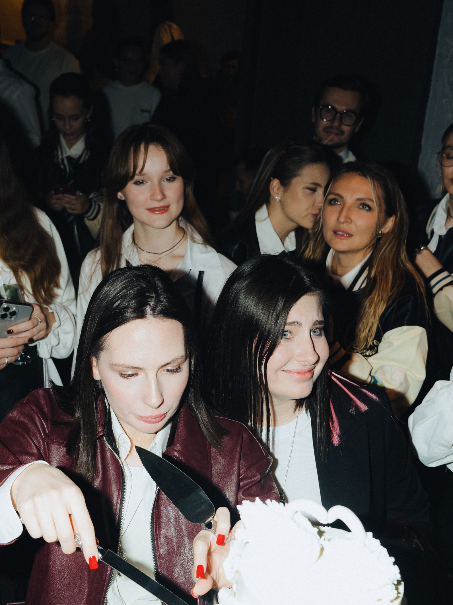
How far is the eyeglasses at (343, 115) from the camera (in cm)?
311.0
